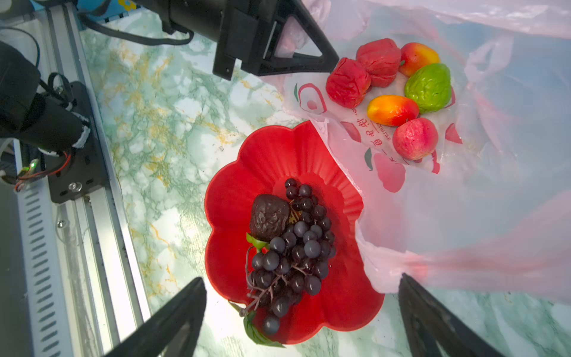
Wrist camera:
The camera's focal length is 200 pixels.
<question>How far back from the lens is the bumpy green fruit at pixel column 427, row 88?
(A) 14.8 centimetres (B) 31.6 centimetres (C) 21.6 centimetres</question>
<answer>B</answer>
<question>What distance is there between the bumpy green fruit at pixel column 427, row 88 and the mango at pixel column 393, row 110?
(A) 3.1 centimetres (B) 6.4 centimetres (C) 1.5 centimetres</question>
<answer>B</answer>
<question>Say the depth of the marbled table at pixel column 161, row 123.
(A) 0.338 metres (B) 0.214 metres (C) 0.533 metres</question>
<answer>A</answer>
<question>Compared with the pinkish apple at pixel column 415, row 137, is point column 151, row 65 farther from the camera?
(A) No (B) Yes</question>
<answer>B</answer>
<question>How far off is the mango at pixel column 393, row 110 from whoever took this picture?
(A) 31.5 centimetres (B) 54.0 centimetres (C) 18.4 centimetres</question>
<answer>A</answer>
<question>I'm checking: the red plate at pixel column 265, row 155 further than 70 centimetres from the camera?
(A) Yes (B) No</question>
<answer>B</answer>
